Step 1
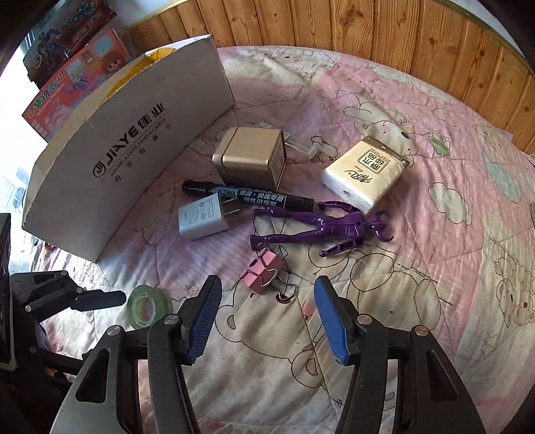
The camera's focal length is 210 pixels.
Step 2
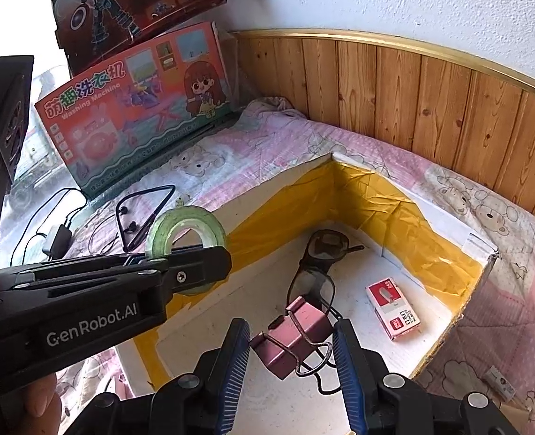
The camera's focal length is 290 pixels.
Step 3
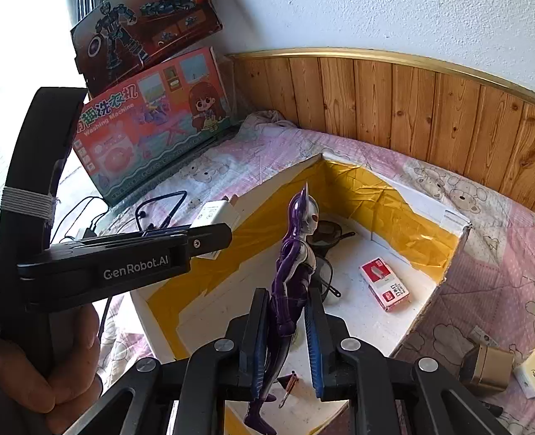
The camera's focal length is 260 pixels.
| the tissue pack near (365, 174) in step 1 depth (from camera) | 6.2 inches |
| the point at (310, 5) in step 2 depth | 19.3 inches |
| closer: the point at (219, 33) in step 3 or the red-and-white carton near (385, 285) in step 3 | the red-and-white carton near (385, 285) in step 3 |
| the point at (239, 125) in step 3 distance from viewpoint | 30.6 inches |
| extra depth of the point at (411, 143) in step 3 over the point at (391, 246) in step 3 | 6.0 inches |
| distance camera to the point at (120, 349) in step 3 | 11.9 inches |
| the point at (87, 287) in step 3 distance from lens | 3.1 inches |
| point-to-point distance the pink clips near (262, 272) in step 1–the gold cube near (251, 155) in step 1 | 3.6 inches |
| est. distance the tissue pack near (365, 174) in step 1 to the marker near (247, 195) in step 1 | 4.1 inches |
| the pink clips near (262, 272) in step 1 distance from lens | 5.9 inches |
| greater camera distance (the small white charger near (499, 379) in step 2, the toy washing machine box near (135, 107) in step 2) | the toy washing machine box |
